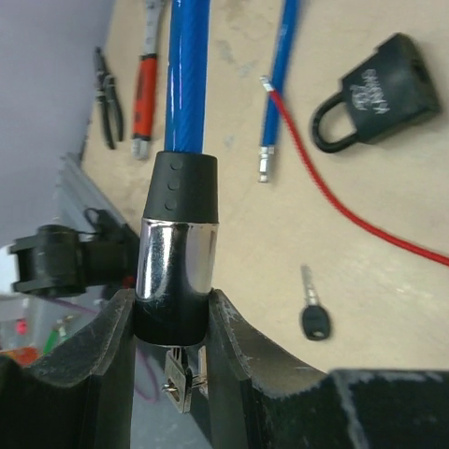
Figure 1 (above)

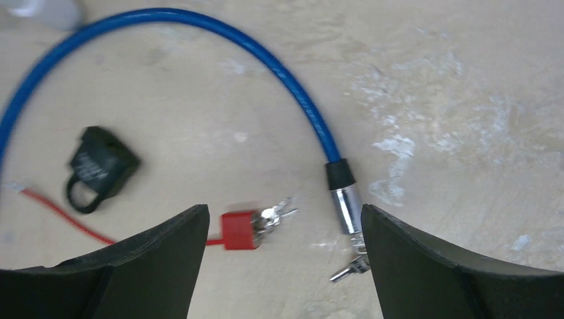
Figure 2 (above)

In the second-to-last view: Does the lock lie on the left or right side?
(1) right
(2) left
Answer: (1)
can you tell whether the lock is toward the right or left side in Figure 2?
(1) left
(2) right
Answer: (1)
